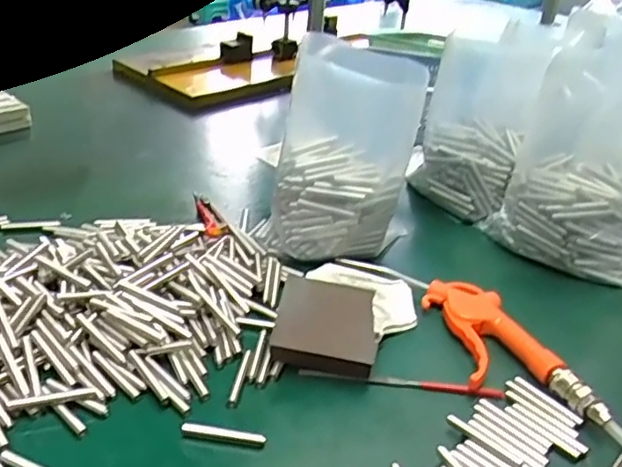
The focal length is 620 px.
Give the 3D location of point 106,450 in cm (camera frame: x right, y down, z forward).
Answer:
(-13.9, 14.7, 42.3)

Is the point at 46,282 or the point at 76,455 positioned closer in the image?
the point at 76,455

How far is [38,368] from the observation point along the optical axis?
1.564 ft

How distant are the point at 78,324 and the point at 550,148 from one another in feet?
1.72

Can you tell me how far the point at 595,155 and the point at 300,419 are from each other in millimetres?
435

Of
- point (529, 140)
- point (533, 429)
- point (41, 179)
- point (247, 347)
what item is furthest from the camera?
point (41, 179)

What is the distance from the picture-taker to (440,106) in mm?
756

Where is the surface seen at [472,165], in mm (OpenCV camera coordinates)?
(187, -78, 722)

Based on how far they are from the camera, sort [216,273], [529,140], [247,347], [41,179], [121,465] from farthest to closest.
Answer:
[41,179] > [529,140] > [216,273] > [247,347] > [121,465]

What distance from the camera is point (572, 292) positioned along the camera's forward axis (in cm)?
67.5

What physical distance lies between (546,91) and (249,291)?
368mm

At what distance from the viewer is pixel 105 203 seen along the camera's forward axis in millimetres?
749

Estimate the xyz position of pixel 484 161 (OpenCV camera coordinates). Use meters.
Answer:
(0.204, -0.085, 0.734)

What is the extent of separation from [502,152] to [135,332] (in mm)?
478

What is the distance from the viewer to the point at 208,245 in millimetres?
631

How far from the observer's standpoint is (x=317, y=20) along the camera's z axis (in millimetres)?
1223

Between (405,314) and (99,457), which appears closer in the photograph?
(99,457)

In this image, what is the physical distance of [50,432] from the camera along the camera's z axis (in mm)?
431

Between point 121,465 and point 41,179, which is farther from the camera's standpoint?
point 41,179

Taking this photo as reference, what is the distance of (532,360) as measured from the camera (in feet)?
1.67

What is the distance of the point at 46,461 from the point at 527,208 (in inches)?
19.63

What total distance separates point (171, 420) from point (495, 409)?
0.24 meters

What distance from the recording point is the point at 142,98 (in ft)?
3.75
